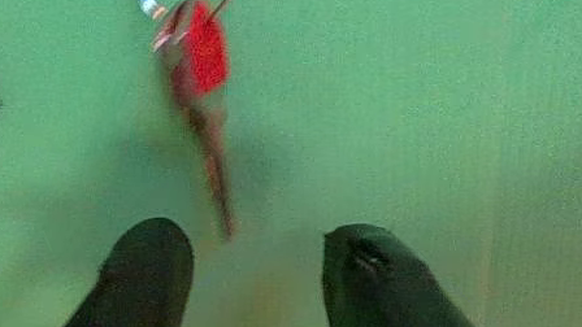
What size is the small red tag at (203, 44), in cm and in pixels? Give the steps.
True size ≈ 1.8 cm
Endpoints: (197, 0), (211, 91)
Apparent size = √((211 − 197)² + (91 − 0)²) = 92 px
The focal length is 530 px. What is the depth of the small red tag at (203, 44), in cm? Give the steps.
Distance from the camera = focal length × true size / apparent size = 530 × 1.8 / 92 = 10.4 cm
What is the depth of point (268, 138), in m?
0.126
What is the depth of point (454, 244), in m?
0.144
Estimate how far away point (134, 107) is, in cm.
12.1
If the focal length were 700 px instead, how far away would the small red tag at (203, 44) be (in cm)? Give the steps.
Distance from the camera = focal length × true size / apparent size = 700 × 1.8 / 92 = 13.7 cm
